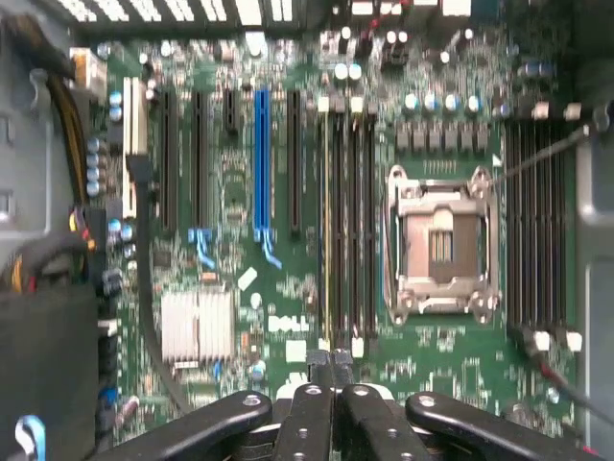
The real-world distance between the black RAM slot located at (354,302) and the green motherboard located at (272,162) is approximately ten centimetres.
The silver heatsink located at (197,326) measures five centimetres across.
